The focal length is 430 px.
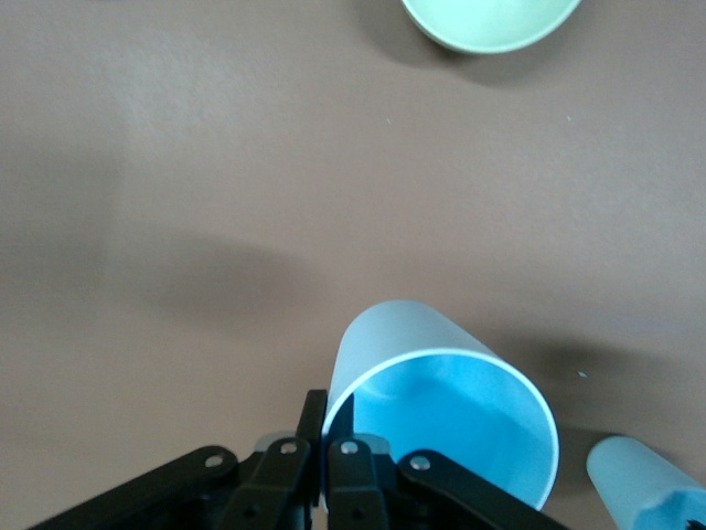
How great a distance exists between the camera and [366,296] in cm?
37.1

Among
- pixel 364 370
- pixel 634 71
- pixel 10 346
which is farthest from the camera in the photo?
pixel 10 346

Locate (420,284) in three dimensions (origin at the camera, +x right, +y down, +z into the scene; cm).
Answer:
(5.5, 1.3, 36.8)

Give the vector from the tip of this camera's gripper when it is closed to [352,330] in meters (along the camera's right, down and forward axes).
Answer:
(0.008, -0.035, 0.030)

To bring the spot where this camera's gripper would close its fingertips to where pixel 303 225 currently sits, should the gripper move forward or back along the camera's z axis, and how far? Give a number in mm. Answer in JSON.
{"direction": "forward", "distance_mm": 194}

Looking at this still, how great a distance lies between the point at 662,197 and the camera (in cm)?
35.0

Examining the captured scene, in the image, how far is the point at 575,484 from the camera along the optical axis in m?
0.41

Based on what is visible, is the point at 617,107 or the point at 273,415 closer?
the point at 617,107

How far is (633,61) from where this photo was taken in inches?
12.92

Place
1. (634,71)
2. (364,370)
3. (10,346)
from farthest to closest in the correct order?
(10,346) > (634,71) > (364,370)

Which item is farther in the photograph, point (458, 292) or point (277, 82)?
point (458, 292)

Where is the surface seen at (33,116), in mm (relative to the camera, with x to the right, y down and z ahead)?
(-261, -124, 342)

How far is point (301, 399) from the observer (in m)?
0.39

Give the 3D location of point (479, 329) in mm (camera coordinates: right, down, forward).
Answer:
(108, 53, 376)

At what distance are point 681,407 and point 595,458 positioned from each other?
9.3cm

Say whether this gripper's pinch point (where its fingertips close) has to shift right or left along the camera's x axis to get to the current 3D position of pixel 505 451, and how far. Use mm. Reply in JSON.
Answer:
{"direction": "right", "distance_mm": 67}

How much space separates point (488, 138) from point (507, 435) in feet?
0.82

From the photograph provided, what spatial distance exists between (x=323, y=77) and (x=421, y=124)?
0.280 feet

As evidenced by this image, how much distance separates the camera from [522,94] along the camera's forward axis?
0.33 metres

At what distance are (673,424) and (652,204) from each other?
8.19 inches

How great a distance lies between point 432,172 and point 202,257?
0.678ft

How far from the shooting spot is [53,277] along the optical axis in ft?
1.22

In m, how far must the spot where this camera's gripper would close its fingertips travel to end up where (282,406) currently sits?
0.25

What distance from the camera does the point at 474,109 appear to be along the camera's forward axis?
33.7cm

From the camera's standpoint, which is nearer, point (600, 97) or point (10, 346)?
point (600, 97)

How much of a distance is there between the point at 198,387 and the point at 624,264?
39.2cm

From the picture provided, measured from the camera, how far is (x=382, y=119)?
0.34 m
